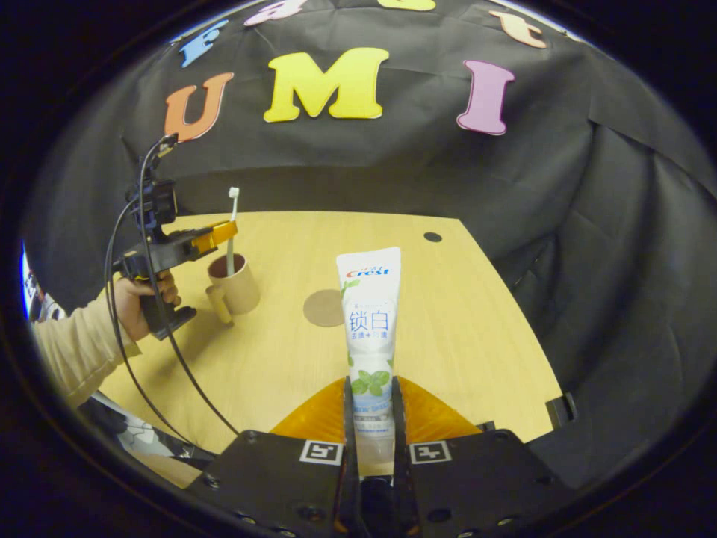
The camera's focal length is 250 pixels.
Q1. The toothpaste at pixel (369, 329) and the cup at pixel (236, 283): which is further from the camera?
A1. Of the toothpaste at pixel (369, 329) and the cup at pixel (236, 283), the one with the larger depth is the cup.

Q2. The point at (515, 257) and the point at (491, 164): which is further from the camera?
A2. Of the point at (515, 257) and the point at (491, 164), the one with the larger depth is the point at (515, 257).

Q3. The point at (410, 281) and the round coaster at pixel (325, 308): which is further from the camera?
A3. Of the point at (410, 281) and the round coaster at pixel (325, 308), the one with the larger depth is the point at (410, 281).

